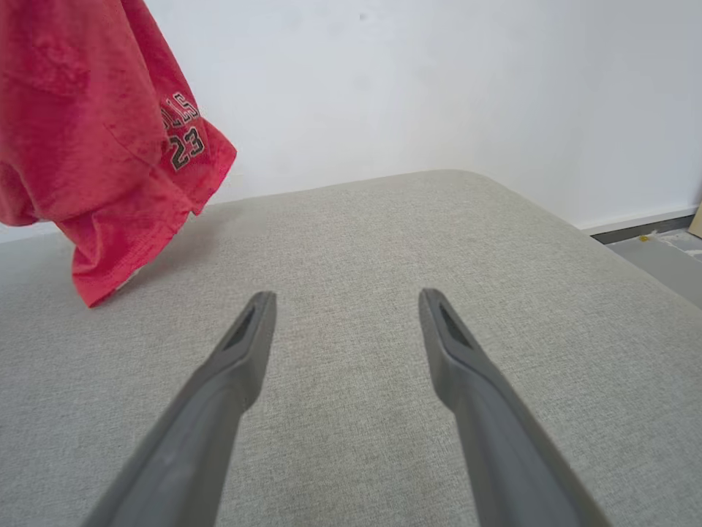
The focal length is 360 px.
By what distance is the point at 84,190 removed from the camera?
0.258 metres

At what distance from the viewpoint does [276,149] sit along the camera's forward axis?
0.662 meters

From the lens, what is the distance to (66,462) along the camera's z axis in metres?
0.187

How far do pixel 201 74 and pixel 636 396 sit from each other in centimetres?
67.6

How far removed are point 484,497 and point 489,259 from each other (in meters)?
0.276

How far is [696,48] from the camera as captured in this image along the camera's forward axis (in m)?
0.737

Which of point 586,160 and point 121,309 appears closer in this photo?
point 121,309

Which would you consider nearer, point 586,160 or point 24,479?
point 24,479

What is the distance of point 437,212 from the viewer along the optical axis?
40.2 cm

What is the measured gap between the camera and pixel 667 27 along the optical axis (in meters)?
0.703

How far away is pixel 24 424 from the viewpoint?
0.674 feet

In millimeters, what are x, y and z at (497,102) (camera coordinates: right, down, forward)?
(285, -311, 707)

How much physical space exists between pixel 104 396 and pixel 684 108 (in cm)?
117.7

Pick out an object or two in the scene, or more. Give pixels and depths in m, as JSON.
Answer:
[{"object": "red garment", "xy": [68, 131], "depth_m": 0.245}]

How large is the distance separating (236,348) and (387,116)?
0.665m

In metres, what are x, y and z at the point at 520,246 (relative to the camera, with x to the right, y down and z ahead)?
(0.160, -0.016, 0.335)

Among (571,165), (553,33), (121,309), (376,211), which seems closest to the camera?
(121,309)

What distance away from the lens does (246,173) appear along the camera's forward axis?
0.671 m
